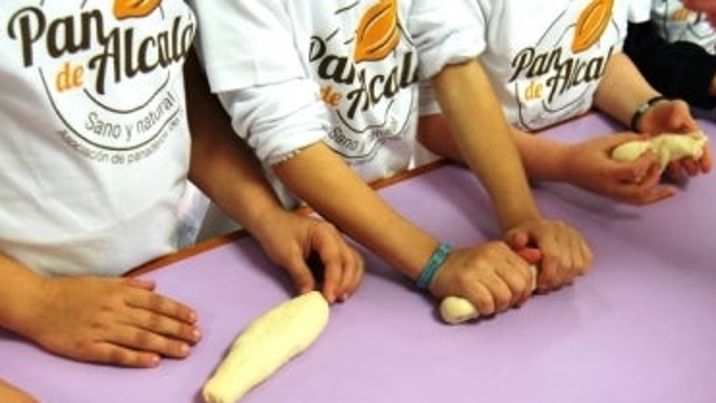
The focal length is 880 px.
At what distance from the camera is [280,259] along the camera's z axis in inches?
30.4

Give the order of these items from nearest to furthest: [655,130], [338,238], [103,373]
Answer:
1. [103,373]
2. [338,238]
3. [655,130]

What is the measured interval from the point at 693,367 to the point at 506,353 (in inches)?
6.0

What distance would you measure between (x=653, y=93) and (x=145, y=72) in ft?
1.97

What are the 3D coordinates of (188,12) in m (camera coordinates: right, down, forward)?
(-0.14, -0.16, 0.75)

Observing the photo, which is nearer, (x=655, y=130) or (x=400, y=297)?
(x=400, y=297)

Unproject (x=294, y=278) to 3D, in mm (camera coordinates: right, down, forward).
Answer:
(-54, 66, 756)

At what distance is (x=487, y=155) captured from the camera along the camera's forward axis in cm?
87

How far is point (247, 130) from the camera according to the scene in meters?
0.79

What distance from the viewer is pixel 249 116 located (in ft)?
2.54

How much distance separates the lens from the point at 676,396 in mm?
665

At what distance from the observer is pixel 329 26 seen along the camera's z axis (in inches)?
31.9

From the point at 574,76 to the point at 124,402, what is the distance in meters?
0.63

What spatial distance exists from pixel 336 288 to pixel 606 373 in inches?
9.1

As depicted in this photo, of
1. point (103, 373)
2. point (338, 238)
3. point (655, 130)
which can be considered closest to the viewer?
point (103, 373)

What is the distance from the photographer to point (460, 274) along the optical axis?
2.38 feet

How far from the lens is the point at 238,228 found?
889 millimetres

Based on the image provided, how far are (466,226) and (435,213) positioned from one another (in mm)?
35

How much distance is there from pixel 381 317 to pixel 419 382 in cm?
9

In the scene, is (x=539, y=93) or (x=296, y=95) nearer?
(x=296, y=95)

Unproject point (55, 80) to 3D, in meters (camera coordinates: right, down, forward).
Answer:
(-0.22, -0.09, 0.67)

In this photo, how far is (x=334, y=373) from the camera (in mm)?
669

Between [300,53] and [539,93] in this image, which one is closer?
[300,53]
